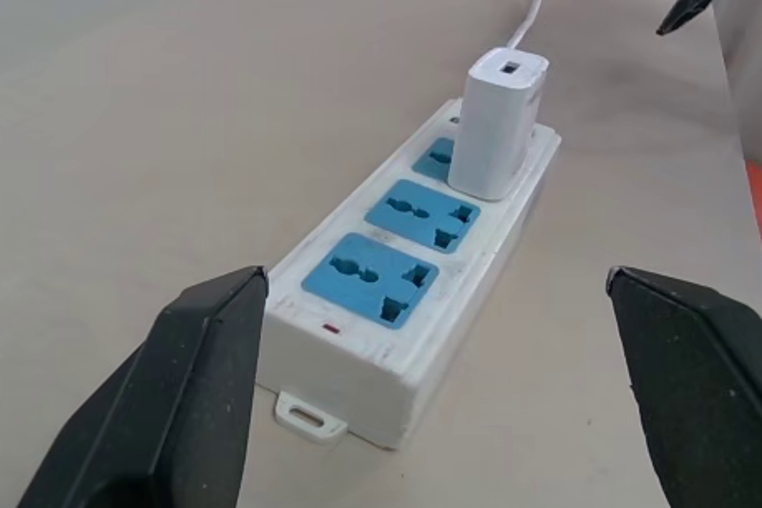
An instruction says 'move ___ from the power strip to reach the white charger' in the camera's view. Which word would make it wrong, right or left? left
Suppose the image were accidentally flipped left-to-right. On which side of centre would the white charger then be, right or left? left
